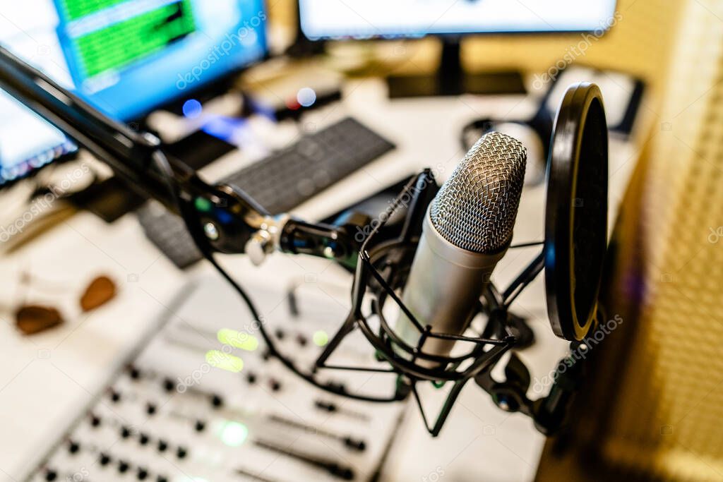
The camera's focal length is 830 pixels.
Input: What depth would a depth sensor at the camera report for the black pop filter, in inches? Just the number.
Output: 21.8
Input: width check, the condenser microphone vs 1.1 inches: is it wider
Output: Yep.
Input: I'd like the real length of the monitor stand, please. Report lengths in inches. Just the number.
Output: 8.6
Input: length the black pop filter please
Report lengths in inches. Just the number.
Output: 6.6
